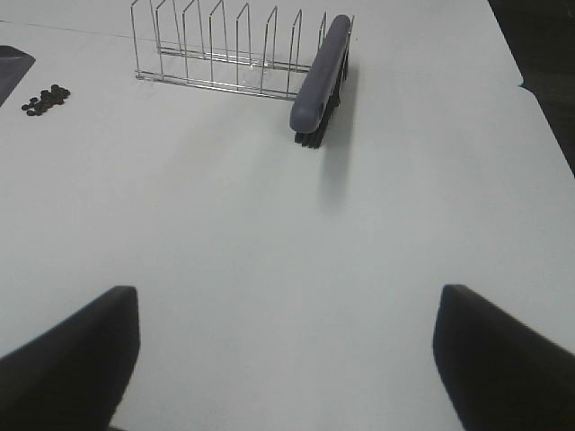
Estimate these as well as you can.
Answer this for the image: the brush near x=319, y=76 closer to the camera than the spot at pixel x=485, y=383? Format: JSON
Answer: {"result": false}
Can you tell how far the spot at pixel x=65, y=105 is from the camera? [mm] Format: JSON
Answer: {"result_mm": 591}
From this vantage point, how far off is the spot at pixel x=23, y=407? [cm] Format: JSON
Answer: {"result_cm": 6.9}
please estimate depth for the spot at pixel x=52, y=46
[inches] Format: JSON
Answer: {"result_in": 27.2}
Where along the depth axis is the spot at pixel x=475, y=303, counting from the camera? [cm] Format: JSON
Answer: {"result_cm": 10.5}
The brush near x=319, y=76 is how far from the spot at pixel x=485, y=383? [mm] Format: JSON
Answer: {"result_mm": 396}
